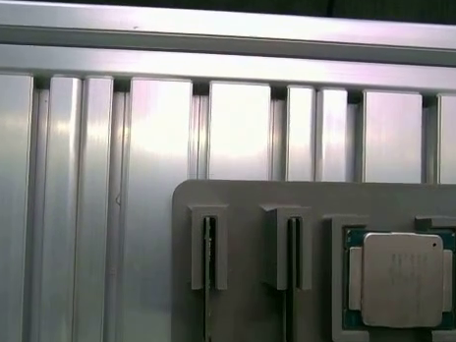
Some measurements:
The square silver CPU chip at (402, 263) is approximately 4 centimeters in width.
